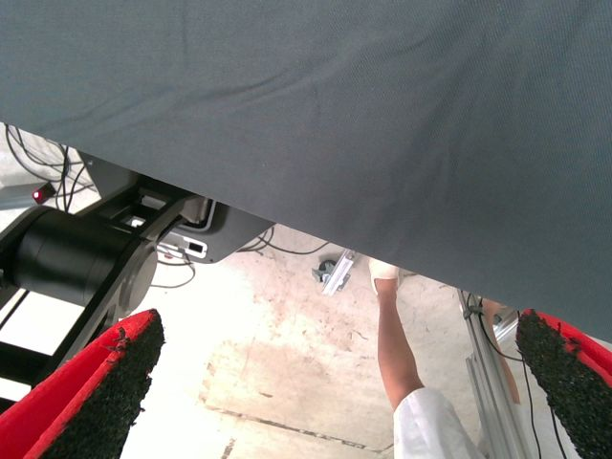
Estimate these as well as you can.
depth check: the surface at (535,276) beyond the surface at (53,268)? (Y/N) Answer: N
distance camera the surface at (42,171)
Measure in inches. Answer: 46.3 in
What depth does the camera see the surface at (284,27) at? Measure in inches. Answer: 7.1 in
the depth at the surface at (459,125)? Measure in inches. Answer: 8.0 in
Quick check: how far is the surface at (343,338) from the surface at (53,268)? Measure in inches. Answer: 47.8 in
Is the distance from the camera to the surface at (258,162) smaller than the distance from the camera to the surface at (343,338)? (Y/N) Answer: Y
